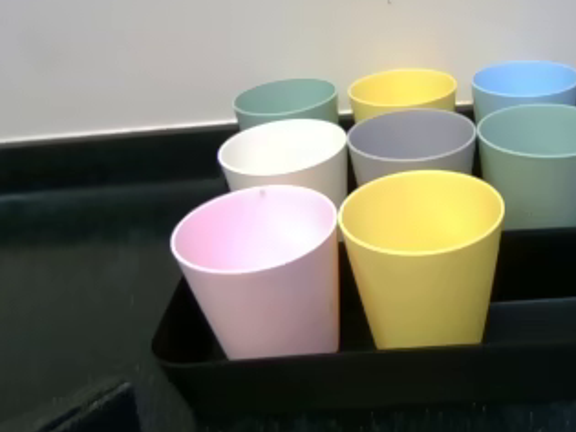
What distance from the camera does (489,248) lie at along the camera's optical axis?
0.253 metres

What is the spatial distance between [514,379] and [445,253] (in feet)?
0.255

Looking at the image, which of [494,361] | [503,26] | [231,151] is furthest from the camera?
[503,26]

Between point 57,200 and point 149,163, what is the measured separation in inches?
3.35

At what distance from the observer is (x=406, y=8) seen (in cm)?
46.7

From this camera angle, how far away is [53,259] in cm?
46.2

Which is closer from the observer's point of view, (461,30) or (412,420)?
(412,420)

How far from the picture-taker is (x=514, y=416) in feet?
0.891

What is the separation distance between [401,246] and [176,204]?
25.0 centimetres

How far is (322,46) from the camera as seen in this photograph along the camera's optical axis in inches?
19.40

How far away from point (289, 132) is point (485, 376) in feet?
0.653

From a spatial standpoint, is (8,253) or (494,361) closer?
(494,361)

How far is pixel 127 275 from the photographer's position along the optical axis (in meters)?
0.429

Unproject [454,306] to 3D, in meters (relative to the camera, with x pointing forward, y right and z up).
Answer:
(0.261, 0.076, -0.041)

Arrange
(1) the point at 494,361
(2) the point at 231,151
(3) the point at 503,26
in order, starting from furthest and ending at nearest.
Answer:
(3) the point at 503,26 → (2) the point at 231,151 → (1) the point at 494,361

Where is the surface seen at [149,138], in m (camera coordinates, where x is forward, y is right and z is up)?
(0.525, -0.112, 0.064)

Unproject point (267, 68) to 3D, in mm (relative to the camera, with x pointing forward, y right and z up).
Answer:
(509, -14, 122)

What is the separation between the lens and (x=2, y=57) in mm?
539

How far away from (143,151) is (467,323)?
345mm

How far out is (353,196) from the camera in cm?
29.5

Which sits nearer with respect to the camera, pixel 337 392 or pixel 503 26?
pixel 337 392

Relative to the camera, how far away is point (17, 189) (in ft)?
1.845

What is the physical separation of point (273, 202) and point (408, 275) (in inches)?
3.67
